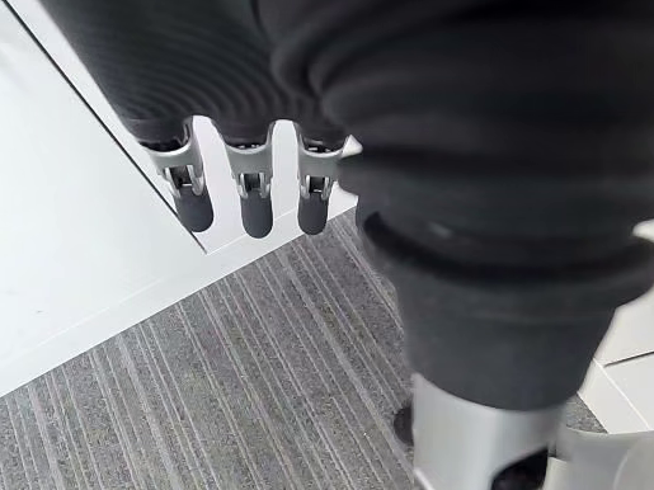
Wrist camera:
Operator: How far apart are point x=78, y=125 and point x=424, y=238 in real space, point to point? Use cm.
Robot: 37.8
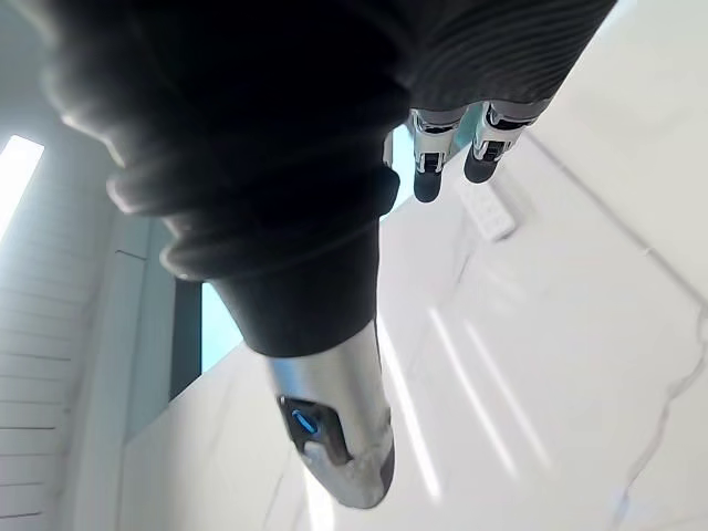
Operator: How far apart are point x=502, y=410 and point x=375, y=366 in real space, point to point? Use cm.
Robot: 67.2
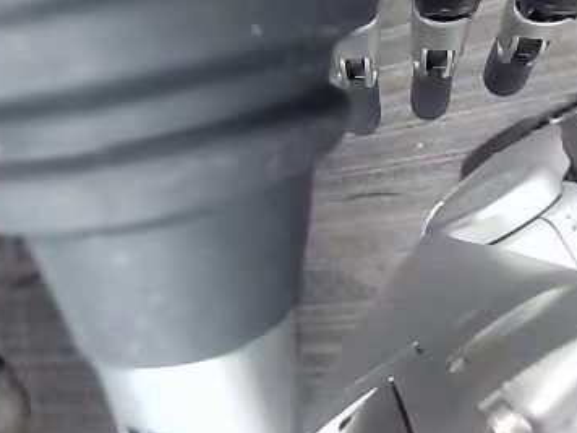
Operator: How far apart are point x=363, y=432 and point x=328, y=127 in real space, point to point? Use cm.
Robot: 9.7
